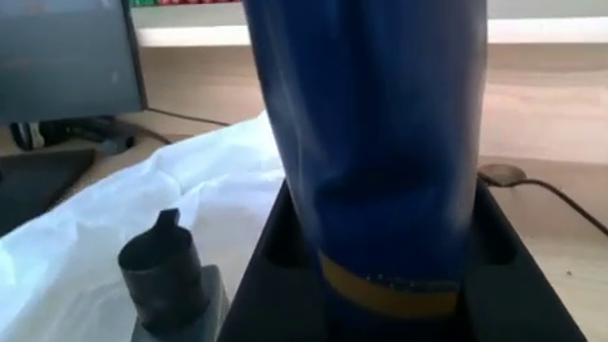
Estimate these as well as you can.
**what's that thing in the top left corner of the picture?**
part of a dark screen, probably a monitor

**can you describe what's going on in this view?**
a big dark blue object fills the middle of the view, right up by the dark gripper. behind it is a light wooden desk with a white sheet spread over part of it and a few black cables. part of a dark screen shows on the left, and there's a pale shelf along the top.

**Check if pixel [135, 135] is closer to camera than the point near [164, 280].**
No.

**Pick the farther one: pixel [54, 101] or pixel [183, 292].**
Pixel [54, 101].

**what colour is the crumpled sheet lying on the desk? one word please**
white

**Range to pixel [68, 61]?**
44.1 cm.

